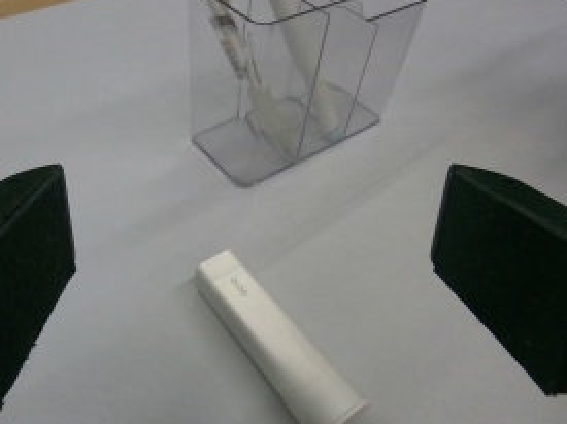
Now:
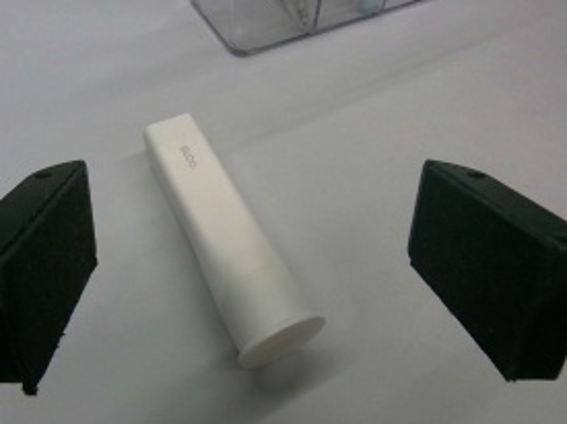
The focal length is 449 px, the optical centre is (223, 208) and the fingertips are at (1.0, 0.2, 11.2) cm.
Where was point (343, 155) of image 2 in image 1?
[344, 263]
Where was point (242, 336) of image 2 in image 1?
out of view
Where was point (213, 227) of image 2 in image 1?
[273, 342]
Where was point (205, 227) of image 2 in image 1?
[266, 342]
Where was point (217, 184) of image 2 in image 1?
[267, 307]
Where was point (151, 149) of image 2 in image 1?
[205, 282]
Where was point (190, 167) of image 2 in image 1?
[243, 296]
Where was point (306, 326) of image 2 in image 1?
[359, 411]
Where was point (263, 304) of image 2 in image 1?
[328, 401]
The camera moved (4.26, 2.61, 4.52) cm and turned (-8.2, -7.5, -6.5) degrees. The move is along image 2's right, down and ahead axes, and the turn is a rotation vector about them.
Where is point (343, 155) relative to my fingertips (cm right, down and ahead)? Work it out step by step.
Same point in image 1: (344, 263)
Lens distortion: small
With the camera's turn undone = (344, 263) rotated by (8.2, 7.5, 6.5) degrees = (404, 217)
Shift in y = 217 - 155 = 62 px
Pixels from centre = 217 - 208 = 9 px
Depth = (focal length * move down - pixels from centre * move ahead) / shift = (449 * 2.61 - 9 * 4.52) / 62 = (1171.89 - 40.68) / 62 = 1131.21 / 62 = 18.2 cm
Right of the camera = (x - centre x) * depth / focal length = (343 - 223) * 18.2 / 449 = 4.9 cm
Down from the camera = (y - centre y) * depth / focal length = (155 - 208) * 18.2 / 449 = -2.1 cm
From the fingertips = (right, down, depth) - fingertips = (4.9, -2.1, 18.2) - (1.0, 0.2, 11.2) = (3.9, -2.3, 7.0) cm
Between the fingers? no
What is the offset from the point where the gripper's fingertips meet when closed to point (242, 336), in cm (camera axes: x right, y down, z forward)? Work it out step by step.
Same point in image 1: out of view, so can't triangulate
Estimated depth ≈ 12.3 cm
Right of the camera = (x - centre x) * depth / focal length = (242 - 223) * 12.3 / 449 = 0.5 cm
Down from the camera = (y - centre y) * depth / focal length = (336 - 208) * 12.3 / 449 = 3.5 cm
From the fingertips = (right, down, depth) - fingertips = (0.5, 3.5, 12.3) - (1.0, 0.2, 11.2) = (-0.5, 3.3, 1.1) cm
Between the fingers? no
